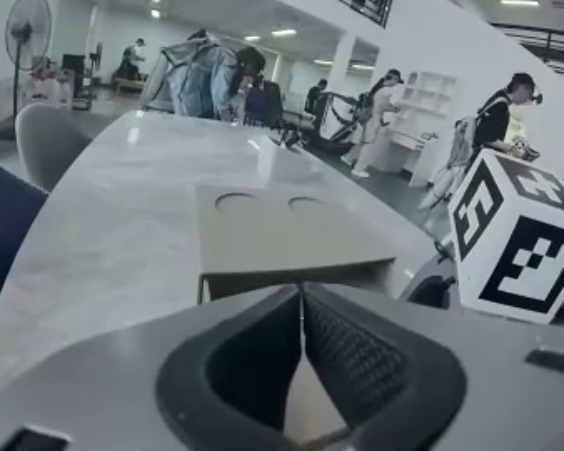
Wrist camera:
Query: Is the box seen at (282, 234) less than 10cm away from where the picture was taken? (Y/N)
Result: N
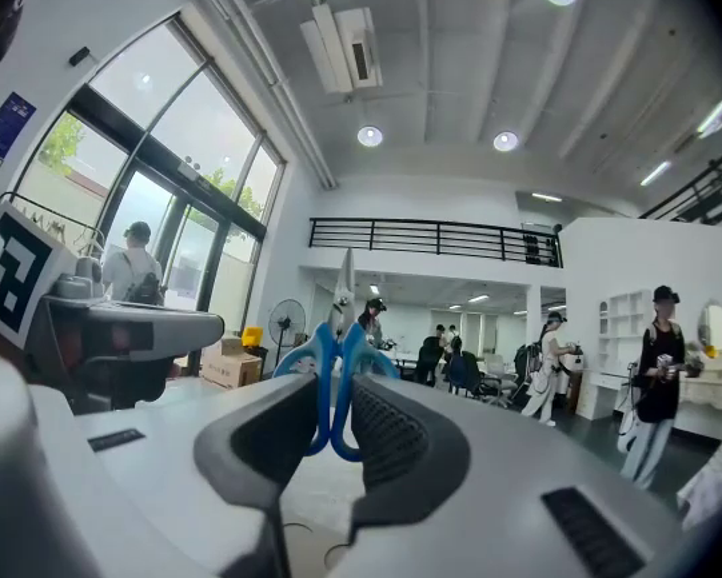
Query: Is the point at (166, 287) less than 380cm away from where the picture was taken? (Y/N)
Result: Y
